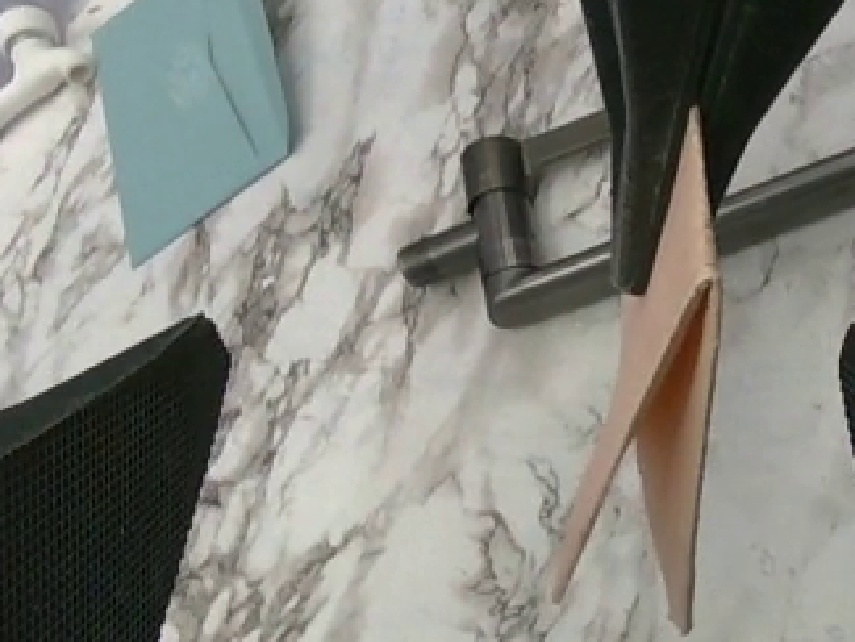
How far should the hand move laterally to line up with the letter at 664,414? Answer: right by 0.8 in
